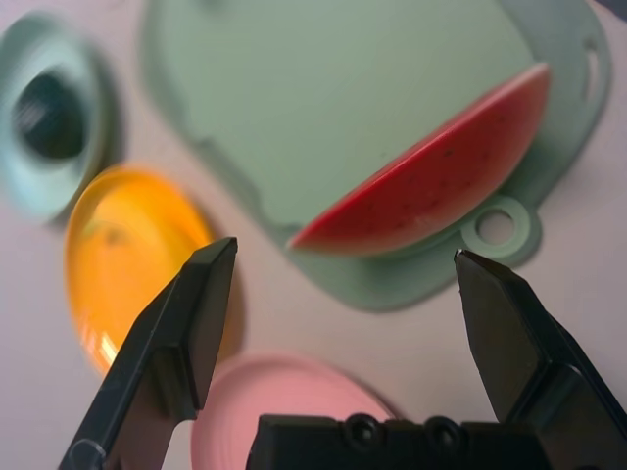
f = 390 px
**Question:** Estimate the real-world distance between the point at column 219, row 113 and the point at column 319, row 266.
**Answer:** Best guess: 0.144m.

**Question:** How far away does the point at column 319, row 266 sit from the point where this was shot?
**Answer:** 0.271m or so.

**Question:** Not the pixel distance, the real one: how far is the point at column 349, row 49 from the point at column 595, row 26?
**Answer:** Estimated: 0.129m.

**Question:** Estimate the camera's range to the point at column 598, row 244.
**Answer:** It's roughly 0.192m from the lens.

